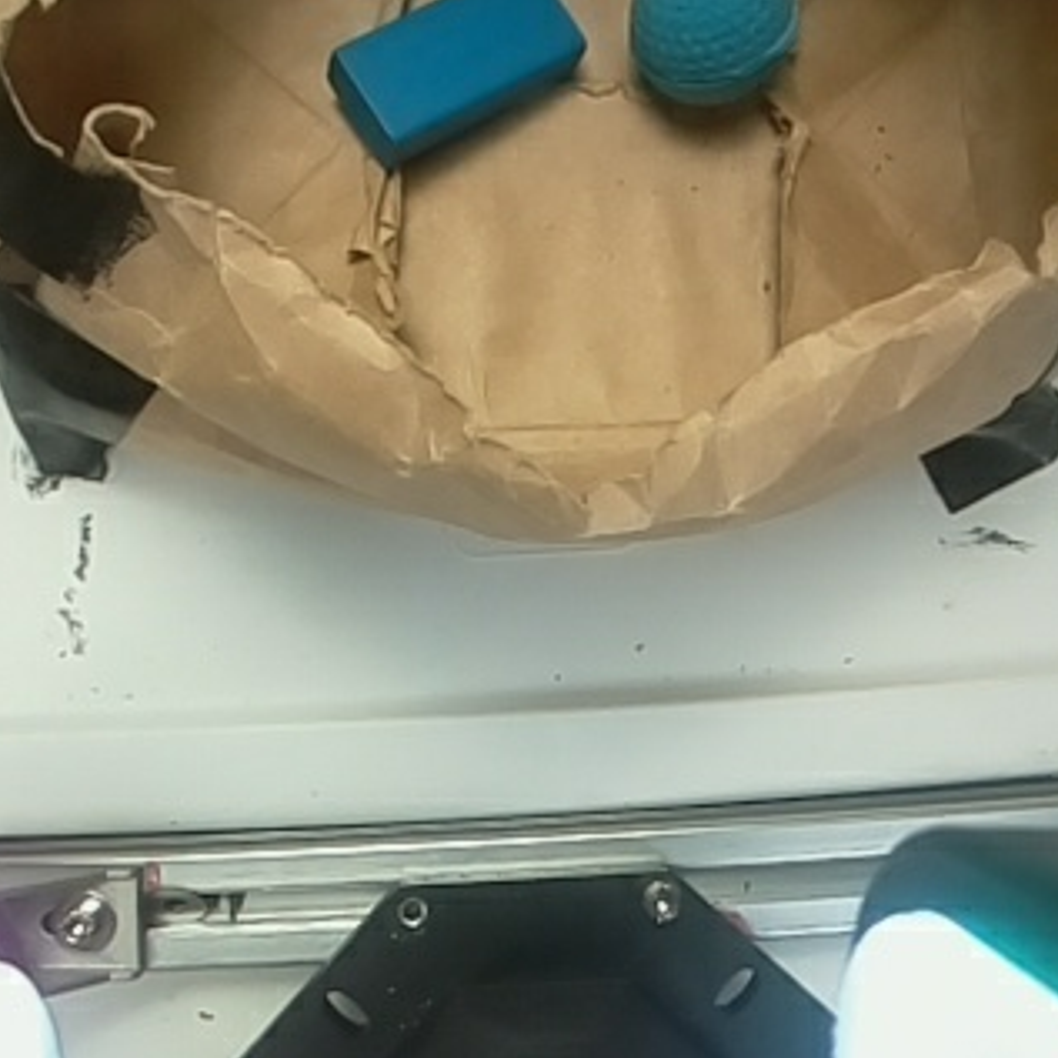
Working rightmost-first in the camera view, which should be grasped before the other, the blue block @ <452, 61> or the teal dimpled ball? Answer: The teal dimpled ball.
If someone behind the camera can't find the white lid, should I say check to the left or right of the teal dimpled ball? Answer: Left.
If the gripper ignored the item closer to the image's top edge, which of the white lid or the blue block @ <452, 61> would it pick? Answer: The white lid.
